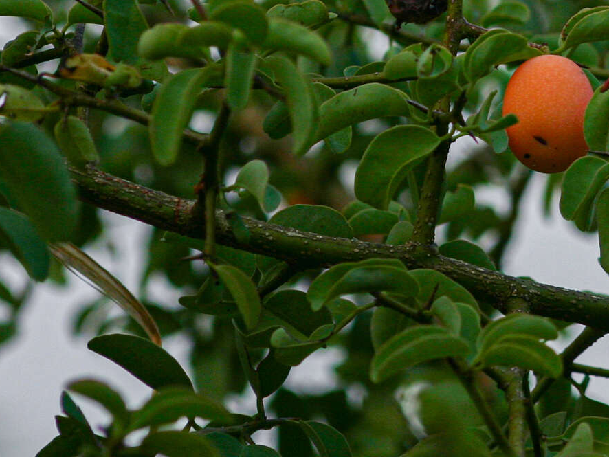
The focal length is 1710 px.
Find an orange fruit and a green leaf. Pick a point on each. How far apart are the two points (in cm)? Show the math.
Orange fruit: pixel (546, 112), depth ≈ 37.6 cm
Green leaf: pixel (37, 178), depth ≈ 30.3 cm
Gap in the image plane ≈ 9.4 cm
Depth gap = 37.6 − 30.3 = 7.3 cm
Distance = √(gap in the image plane² + depth gap²) = √(9.4² + 7.3²) = 11.9 cm
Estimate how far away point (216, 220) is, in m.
0.352
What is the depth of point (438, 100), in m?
0.358
